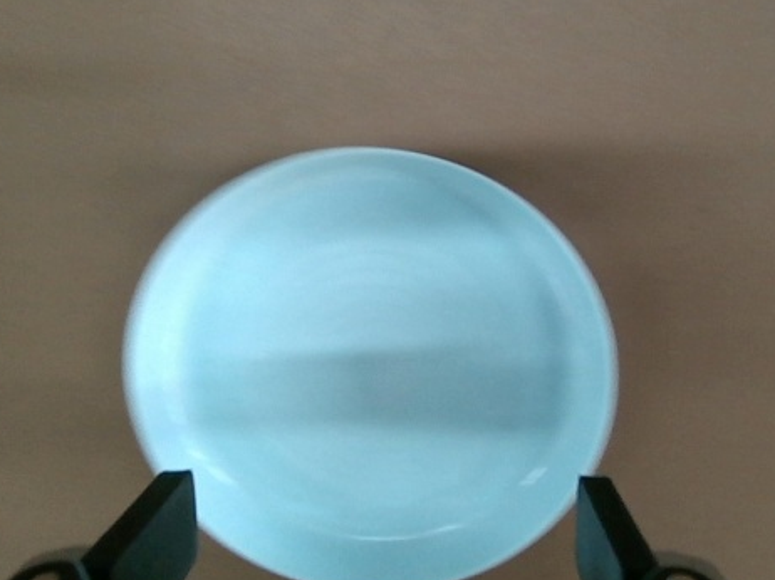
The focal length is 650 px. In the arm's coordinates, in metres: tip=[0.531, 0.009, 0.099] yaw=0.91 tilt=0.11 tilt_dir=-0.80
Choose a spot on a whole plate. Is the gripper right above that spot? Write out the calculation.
Whole plate: at (373, 371)
Spot straight below the gripper: (409, 349)
Offset right in the image ≈ -0.015 m
Offset up in the image ≈ -0.010 m
Image right, in the arm's axes = (cos(yaw), sin(yaw)) = (cos(0.91), sin(0.91)) = (0.614, 0.790)
Image up, in the arm's axes = (-sin(yaw), cos(yaw)) = (-0.790, 0.614)
Move = offset right * image right + offset up * image up = -0.015 * (0.614, 0.790) + (-0.010) * (-0.790, 0.614) = (-0.001, -0.018) m
Target = tip + move = (0.531, 0.009) + (-0.001, -0.018) = (0.530, -0.009) m
Distance to move = sqrt((-0.001)^2 + (-0.018)^2) = 0.018 m
Lined up (within 0.02 m)? 0.018 < 0.02, so yes
